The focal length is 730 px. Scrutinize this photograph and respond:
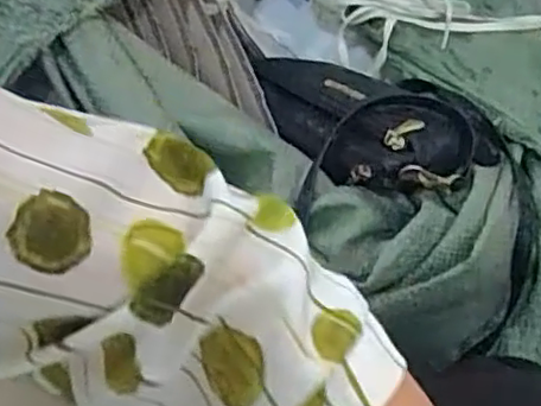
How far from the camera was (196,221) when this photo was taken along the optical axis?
0.27m

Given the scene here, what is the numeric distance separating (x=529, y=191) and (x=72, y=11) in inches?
12.91

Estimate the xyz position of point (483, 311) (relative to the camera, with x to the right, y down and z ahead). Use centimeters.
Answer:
(15.2, 7.7, 50.6)

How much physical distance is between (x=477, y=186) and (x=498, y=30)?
0.21 meters

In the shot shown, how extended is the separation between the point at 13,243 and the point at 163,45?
34.3cm

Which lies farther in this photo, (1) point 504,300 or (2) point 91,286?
(1) point 504,300

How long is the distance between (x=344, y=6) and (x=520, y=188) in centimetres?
24.6

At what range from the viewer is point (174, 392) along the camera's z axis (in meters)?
0.30

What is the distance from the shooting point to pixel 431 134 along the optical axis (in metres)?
0.49

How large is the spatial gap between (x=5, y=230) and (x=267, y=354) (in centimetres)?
9.2

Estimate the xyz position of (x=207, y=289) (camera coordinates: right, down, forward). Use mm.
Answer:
(-21, 30, 260)

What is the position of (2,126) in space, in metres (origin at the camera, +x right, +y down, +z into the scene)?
(-0.077, -0.023, 0.234)

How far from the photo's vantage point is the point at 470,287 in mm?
472

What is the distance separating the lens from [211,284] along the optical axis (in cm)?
26.1

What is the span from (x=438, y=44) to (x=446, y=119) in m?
0.14

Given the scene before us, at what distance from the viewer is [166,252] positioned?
0.26 meters

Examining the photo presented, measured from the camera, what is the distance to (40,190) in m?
0.23

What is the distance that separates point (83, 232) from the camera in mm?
235

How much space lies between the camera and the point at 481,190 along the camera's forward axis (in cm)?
47.5
